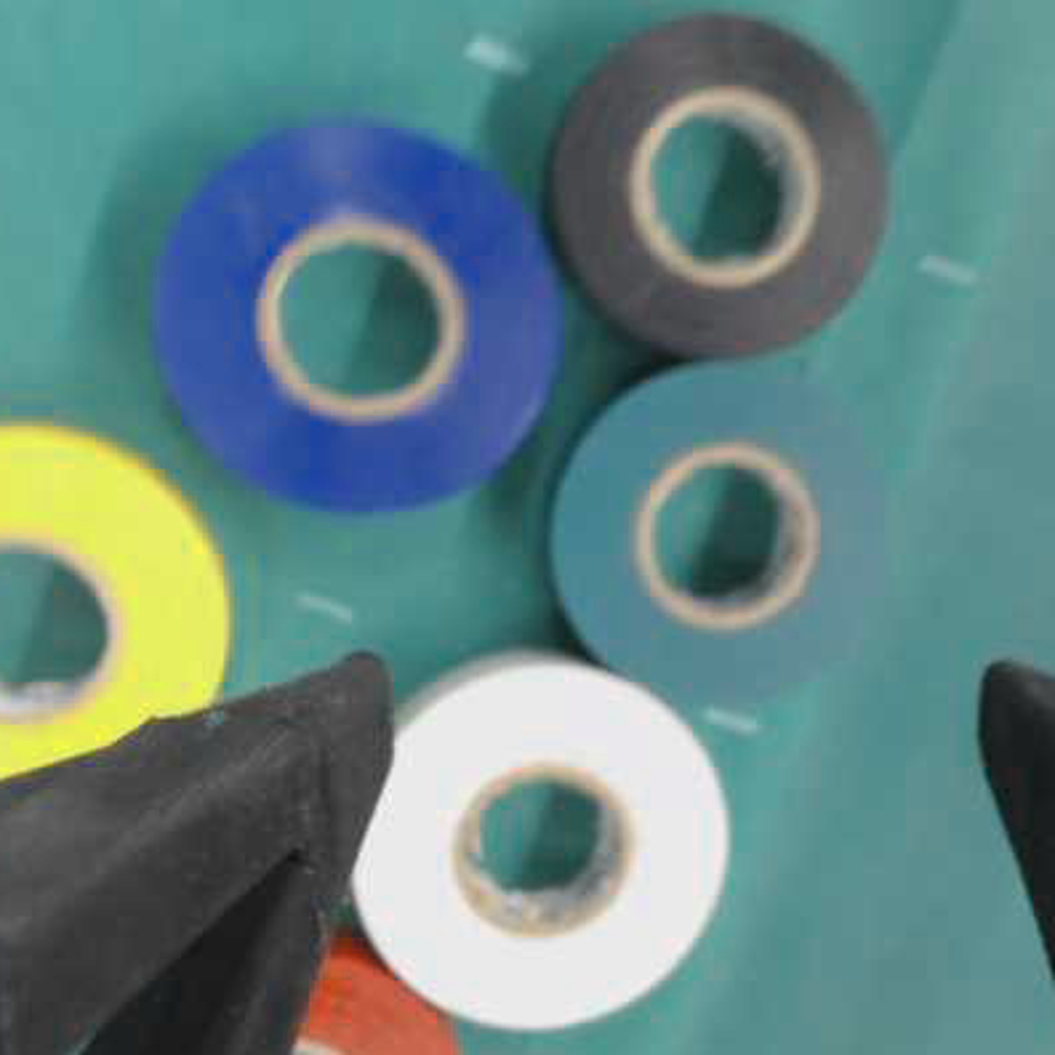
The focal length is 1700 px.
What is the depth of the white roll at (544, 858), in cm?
36.1
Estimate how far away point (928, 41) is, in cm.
36.2
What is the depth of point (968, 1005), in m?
0.411
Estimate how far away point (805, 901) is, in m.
0.396
